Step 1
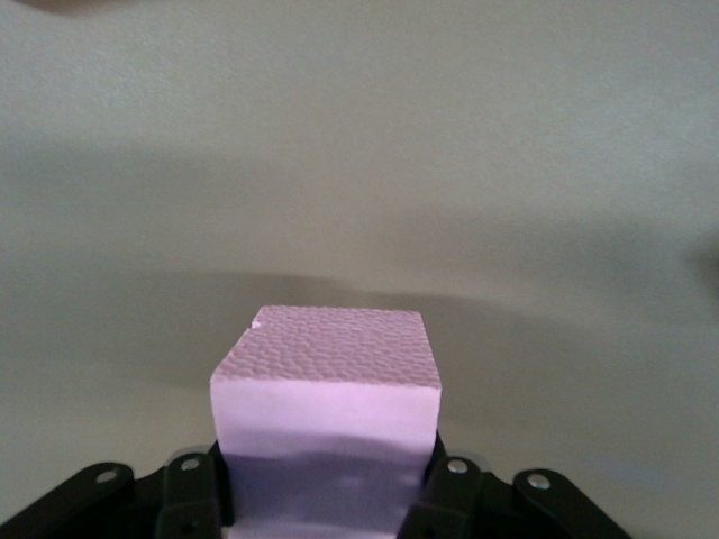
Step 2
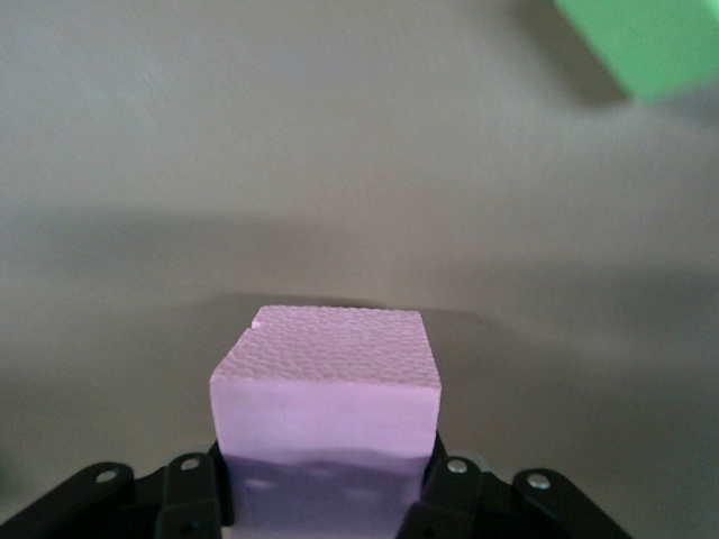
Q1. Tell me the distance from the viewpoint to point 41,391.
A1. 21.9cm.

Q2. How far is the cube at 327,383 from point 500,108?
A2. Straight line: 13.6cm.

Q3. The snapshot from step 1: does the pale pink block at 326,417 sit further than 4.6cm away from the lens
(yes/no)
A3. Yes

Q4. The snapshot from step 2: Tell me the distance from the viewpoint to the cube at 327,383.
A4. 11.3cm or so.

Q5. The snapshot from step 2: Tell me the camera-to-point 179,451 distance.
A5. 22.2cm from the camera.

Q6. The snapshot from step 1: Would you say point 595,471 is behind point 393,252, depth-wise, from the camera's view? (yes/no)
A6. Yes

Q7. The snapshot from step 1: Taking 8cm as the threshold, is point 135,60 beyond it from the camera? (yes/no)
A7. Yes

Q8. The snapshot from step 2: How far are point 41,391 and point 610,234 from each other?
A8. It's about 28.4cm.

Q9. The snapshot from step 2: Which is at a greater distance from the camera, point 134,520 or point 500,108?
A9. The more distant is point 500,108.

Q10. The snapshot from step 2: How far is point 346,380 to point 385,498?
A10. Somewhere around 3.9cm.

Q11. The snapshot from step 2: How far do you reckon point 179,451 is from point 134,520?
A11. Somewhere around 13.1cm.

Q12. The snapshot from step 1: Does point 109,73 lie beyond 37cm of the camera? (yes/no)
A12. No

